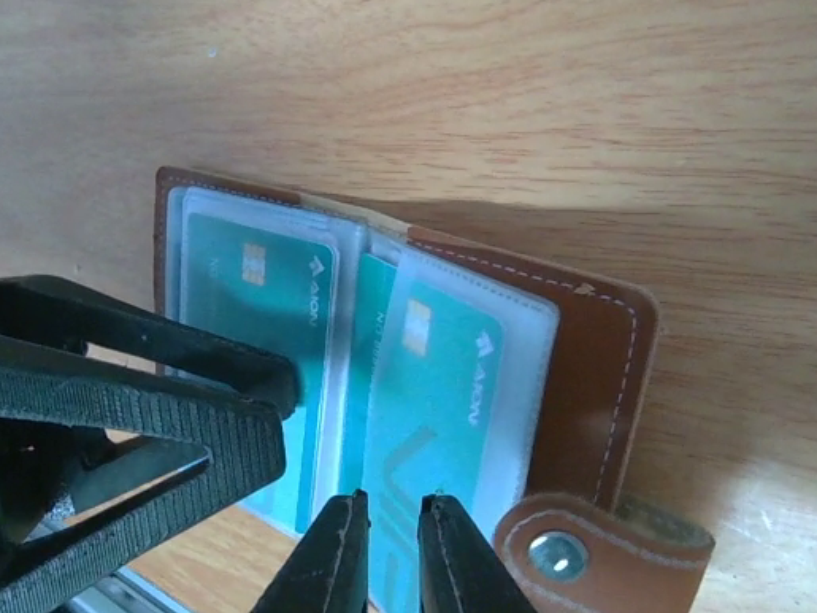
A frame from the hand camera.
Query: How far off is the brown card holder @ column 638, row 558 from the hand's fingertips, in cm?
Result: The straight-line distance between the gripper tips and the brown card holder @ column 638, row 558 is 4.0 cm.
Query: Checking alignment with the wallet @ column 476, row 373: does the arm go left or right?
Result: In this image, the wallet @ column 476, row 373 sits on the gripper's right.
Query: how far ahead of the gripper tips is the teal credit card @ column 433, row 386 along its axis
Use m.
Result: The teal credit card @ column 433, row 386 lies ahead of the gripper tips, along the gripper axis, by 0.040 m.
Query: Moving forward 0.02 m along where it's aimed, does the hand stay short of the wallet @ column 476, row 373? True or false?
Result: True.
